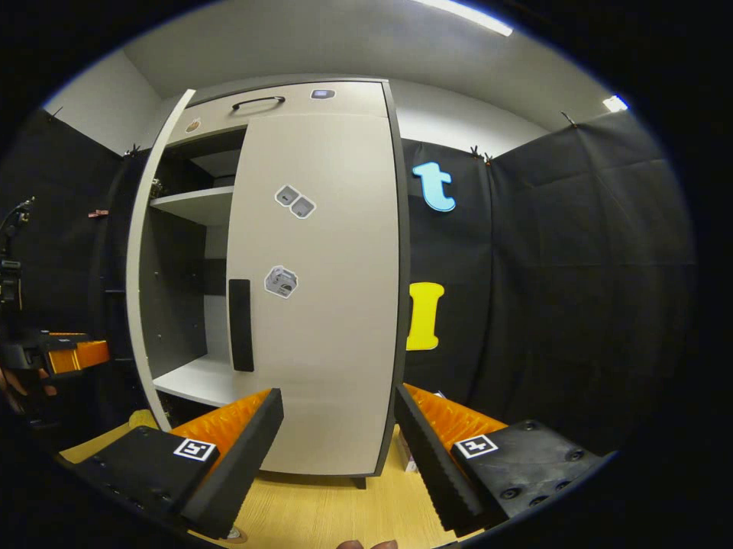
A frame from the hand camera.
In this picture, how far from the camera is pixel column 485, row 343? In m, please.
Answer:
Estimated at 1.124 meters.
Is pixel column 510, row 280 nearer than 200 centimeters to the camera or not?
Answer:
yes
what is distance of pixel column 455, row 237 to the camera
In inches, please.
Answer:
Roughly 43.9 inches.
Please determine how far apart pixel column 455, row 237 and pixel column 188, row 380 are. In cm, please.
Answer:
That's roughly 119.7 centimeters.
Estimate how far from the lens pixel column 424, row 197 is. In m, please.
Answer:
I'd estimate 1.079 meters.
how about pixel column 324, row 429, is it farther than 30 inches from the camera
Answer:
no
